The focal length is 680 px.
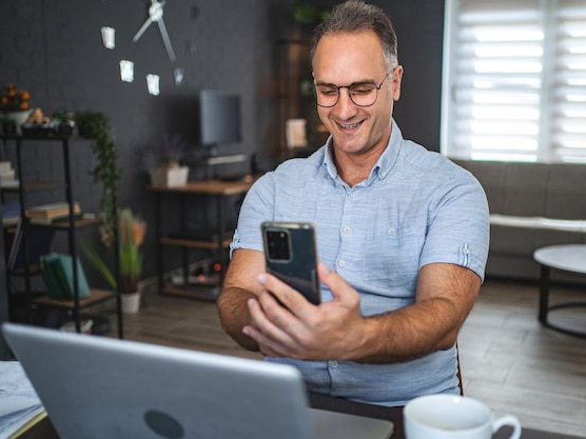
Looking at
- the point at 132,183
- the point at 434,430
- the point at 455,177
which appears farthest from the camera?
the point at 132,183

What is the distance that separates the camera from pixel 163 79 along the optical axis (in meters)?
4.87

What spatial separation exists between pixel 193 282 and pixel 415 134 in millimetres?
2784

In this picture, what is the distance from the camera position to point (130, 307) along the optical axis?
438 centimetres

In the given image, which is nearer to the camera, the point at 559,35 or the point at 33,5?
the point at 33,5

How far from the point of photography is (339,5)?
4.56ft

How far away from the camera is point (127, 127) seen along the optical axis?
455cm

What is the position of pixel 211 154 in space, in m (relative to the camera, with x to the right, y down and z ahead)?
(-0.63, -0.51, 5.26)

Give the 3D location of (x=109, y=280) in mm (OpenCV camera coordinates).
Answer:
(-1170, 389, 4320)

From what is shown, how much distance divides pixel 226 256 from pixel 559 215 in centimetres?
259

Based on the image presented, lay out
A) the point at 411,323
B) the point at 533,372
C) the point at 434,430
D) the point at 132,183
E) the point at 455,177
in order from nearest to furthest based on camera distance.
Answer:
the point at 434,430, the point at 411,323, the point at 455,177, the point at 533,372, the point at 132,183

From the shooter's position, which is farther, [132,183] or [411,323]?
[132,183]

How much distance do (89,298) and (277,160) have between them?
10.6 feet

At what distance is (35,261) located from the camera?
3506mm

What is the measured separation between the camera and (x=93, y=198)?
4320 millimetres

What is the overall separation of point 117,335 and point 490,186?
315 cm

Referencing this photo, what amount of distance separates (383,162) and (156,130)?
3647 millimetres

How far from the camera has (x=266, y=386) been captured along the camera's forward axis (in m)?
0.63

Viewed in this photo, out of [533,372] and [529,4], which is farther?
[529,4]

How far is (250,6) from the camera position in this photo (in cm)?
585

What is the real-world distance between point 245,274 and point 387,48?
546 mm

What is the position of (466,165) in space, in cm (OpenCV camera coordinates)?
(142, -44, 554)

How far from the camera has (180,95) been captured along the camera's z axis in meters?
5.05
